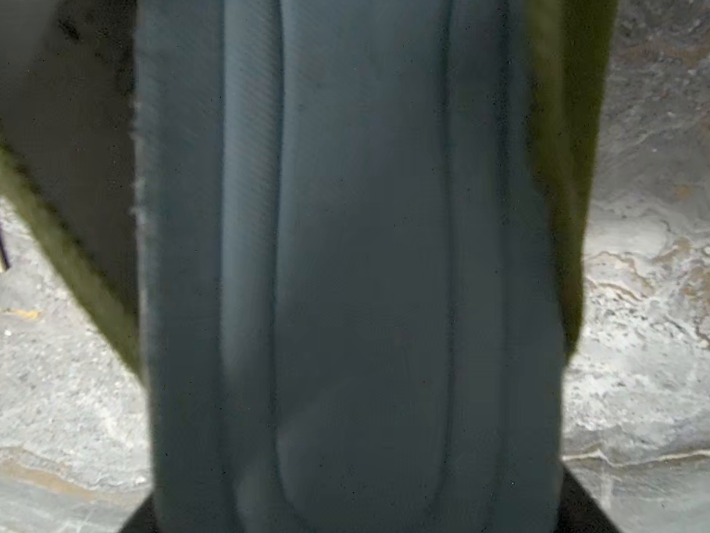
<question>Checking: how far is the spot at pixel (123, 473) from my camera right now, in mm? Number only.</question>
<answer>189</answer>
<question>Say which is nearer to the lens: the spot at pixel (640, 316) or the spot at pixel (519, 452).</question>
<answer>spot at pixel (519, 452)</answer>
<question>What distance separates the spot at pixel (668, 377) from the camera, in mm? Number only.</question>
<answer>167</answer>
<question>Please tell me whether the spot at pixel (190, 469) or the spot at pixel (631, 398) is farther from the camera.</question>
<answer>spot at pixel (631, 398)</answer>
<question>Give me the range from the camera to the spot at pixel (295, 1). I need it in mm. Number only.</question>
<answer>59</answer>
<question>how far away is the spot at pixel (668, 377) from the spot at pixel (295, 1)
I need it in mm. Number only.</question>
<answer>162</answer>
